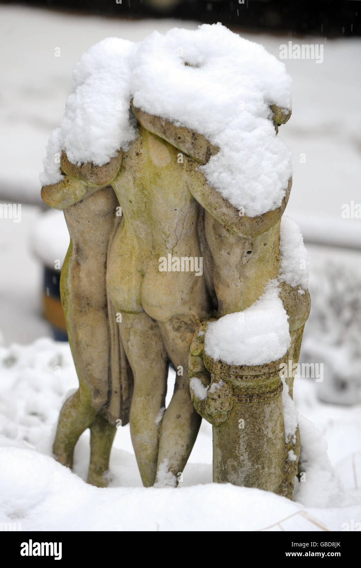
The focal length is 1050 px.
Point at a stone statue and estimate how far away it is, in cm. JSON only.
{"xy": [174, 256], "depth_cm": 161.3}
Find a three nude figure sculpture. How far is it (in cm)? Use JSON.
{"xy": [149, 298], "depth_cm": 163.0}
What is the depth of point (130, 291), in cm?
164.5
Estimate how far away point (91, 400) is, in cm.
179.0
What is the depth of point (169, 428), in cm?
171.2
